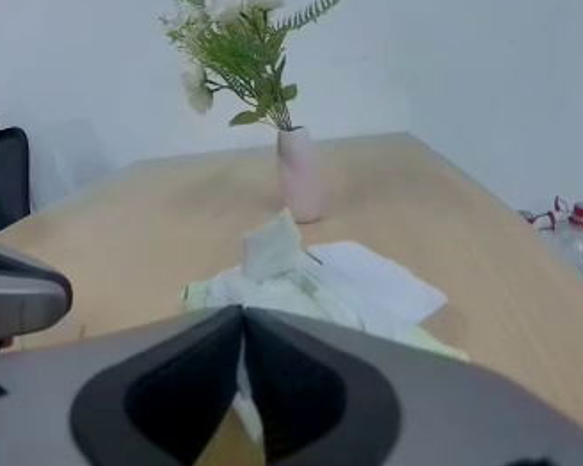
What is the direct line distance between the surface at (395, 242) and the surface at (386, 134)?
57.5 cm
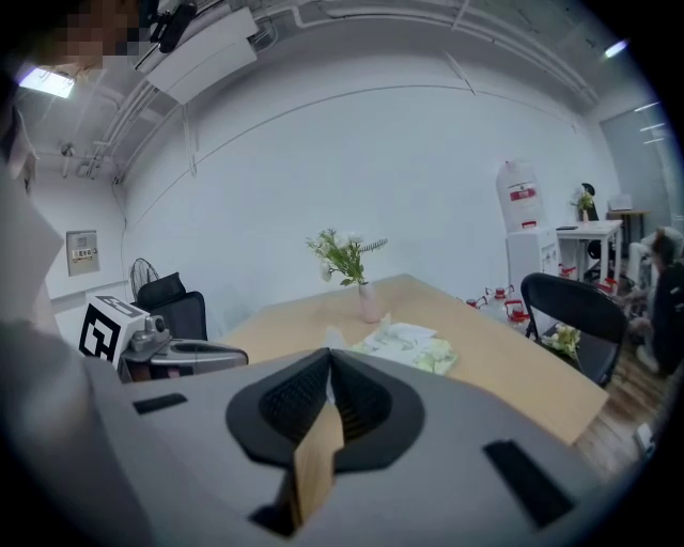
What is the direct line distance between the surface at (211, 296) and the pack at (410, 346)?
146.8 cm
